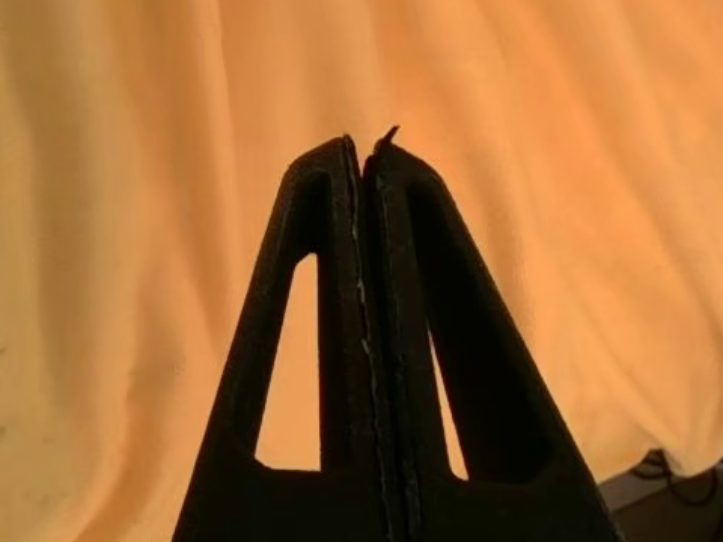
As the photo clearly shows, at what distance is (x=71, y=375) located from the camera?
198 mm

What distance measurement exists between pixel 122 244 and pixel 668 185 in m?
0.160

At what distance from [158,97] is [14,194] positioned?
34 mm

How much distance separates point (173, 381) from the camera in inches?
8.15

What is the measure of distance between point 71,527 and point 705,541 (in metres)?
1.507

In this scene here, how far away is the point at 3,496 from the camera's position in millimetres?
199

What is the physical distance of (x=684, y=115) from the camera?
28.3cm

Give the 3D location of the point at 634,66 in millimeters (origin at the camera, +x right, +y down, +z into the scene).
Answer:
(68, -52, 252)

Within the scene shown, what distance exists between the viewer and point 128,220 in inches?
7.58

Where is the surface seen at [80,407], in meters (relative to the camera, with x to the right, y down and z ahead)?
(-0.058, 0.028, 0.199)

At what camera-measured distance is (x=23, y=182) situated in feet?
0.604

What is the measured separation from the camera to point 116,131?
186 millimetres

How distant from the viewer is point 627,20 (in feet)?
0.809

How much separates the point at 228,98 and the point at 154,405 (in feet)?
0.219

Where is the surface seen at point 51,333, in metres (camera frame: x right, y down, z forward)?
(-0.063, 0.013, 0.196)

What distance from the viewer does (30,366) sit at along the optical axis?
19.6 centimetres
